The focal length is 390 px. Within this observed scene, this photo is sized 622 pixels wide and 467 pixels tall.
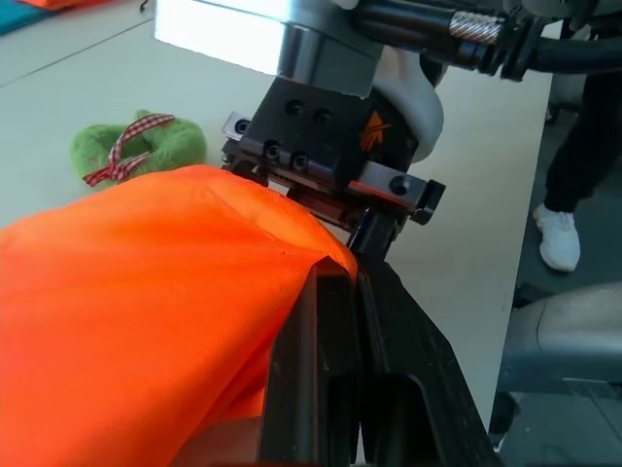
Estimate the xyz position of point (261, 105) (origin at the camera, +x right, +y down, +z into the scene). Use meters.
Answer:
(-0.015, -0.041, 0.122)

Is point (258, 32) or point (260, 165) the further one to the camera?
point (260, 165)

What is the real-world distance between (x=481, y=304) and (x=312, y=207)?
0.088 m

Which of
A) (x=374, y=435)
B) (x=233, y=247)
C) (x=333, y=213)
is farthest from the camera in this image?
(x=333, y=213)

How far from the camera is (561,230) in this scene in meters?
1.089

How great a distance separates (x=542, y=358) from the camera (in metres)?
0.369

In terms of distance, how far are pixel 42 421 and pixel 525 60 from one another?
0.145 metres

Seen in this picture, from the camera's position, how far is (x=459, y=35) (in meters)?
0.066

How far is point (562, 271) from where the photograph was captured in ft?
3.697

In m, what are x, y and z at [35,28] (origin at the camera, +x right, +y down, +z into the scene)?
(-0.281, -0.213, 0.387)

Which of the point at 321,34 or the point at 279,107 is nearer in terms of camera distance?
the point at 321,34

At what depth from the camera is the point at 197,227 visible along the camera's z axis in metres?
0.116

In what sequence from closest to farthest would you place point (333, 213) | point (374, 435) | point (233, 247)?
point (374, 435), point (233, 247), point (333, 213)

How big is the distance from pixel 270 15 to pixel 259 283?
61mm

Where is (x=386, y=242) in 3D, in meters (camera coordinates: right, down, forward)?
(0.025, 0.002, 0.127)

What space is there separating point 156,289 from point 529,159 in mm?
227

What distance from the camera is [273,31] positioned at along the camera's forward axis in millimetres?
70

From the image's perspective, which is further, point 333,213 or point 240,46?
point 333,213

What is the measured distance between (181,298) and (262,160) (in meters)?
0.049

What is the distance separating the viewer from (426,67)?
0.128 meters

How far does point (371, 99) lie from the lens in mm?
115

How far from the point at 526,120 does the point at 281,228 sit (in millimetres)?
233

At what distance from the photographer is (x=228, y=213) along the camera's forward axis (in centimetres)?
11.6
